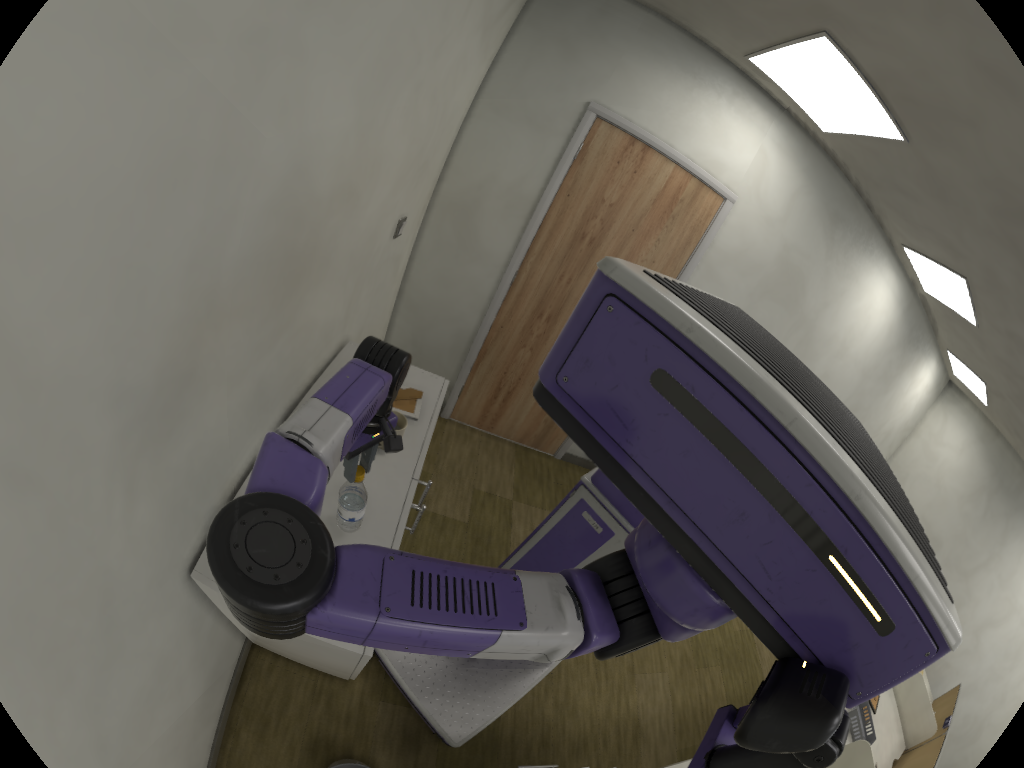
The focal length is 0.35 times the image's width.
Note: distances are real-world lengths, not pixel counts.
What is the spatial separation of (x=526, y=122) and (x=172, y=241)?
5.232ft

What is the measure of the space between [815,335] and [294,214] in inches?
111.67

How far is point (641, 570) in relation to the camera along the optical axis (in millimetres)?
286

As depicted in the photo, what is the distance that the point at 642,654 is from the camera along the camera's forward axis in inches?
59.65

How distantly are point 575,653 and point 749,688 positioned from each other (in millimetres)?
2594

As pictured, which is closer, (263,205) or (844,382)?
(263,205)

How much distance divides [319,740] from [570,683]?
1.128 metres

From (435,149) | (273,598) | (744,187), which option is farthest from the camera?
(744,187)

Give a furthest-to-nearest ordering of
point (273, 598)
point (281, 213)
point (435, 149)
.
1. point (435, 149)
2. point (281, 213)
3. point (273, 598)

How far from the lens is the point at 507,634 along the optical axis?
0.246 metres

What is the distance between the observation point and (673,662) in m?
1.512

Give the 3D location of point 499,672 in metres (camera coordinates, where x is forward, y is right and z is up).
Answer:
(1.089, -0.048, -1.109)

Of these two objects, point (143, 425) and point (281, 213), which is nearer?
point (143, 425)

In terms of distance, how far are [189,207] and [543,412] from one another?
7.132 feet

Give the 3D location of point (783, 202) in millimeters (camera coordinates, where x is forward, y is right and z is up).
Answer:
(1447, 1514, 1012)

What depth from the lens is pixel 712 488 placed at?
22.6 centimetres

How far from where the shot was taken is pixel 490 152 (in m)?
1.476

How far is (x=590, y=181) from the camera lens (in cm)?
153.5

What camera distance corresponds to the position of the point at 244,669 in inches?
30.76

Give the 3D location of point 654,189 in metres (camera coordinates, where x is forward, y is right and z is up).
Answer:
(1.526, 0.706, 0.963)

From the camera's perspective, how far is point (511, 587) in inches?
11.17

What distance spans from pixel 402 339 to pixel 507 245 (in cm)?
83.0

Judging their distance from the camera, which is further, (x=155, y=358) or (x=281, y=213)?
(x=281, y=213)
